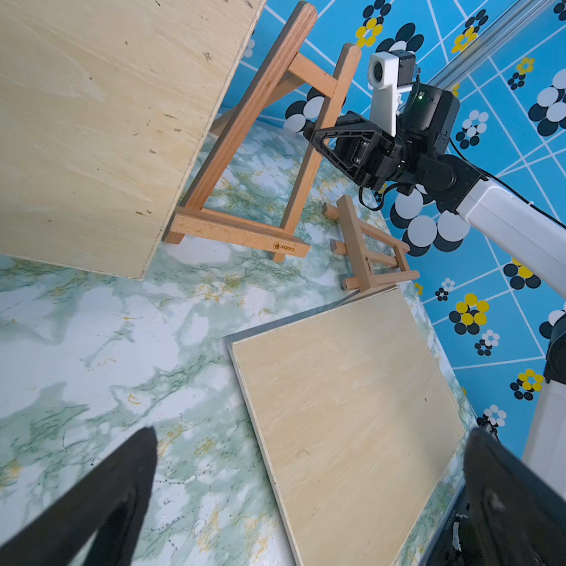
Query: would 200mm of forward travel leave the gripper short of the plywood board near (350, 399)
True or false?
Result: True.
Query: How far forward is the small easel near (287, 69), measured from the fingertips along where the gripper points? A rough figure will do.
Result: 303mm.
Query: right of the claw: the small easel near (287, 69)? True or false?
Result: False.
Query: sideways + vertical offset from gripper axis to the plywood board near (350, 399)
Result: 71mm to the right, 298mm down.
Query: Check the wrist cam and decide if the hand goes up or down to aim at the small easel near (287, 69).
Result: Up.
